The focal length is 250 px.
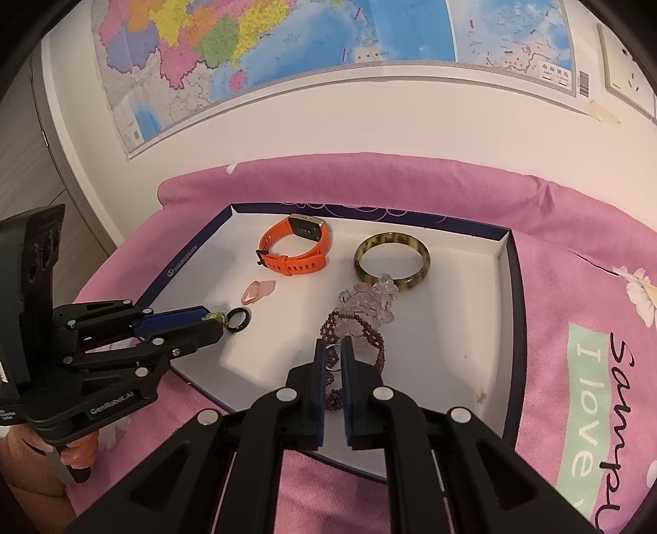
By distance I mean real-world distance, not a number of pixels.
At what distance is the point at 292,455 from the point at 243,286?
14.8 centimetres

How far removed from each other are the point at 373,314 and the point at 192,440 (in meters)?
0.12

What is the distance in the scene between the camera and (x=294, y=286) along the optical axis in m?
0.20

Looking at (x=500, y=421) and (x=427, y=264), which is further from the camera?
(x=427, y=264)

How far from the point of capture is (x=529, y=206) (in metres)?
0.20

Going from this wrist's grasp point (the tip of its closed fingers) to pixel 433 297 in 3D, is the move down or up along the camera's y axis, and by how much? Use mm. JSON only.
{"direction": "up", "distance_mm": 27}

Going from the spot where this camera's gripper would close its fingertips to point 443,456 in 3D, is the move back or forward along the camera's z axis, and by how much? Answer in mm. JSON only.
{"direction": "back", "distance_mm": 73}

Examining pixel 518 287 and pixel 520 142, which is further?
pixel 520 142

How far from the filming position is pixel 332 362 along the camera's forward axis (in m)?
0.15

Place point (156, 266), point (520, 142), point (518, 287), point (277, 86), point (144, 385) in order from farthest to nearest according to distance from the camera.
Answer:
point (156, 266), point (277, 86), point (520, 142), point (518, 287), point (144, 385)

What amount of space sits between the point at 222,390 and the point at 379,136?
29.5 cm

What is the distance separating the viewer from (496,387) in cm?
11.7

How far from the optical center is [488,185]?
21.3 cm

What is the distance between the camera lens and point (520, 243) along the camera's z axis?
180 mm

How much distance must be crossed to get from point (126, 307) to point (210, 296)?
0.08 meters

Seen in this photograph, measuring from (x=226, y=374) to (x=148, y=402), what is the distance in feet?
0.23

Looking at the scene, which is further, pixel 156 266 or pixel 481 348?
pixel 156 266

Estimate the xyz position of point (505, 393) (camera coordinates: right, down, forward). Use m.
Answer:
(0.097, 0.060, 0.104)

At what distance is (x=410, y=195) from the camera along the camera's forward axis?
0.865 feet

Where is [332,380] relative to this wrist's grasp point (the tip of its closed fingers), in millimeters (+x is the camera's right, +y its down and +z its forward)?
(0, 21, 14)

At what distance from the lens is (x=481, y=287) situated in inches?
6.61

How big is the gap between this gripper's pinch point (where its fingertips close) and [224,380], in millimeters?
87

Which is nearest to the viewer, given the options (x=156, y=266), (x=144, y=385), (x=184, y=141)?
(x=144, y=385)

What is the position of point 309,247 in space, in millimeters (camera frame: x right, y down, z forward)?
(-19, -34, 234)

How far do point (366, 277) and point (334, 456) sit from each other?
0.12 meters

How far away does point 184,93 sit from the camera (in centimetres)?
28.2

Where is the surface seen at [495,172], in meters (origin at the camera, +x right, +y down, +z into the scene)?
(0.176, -0.120, 0.207)
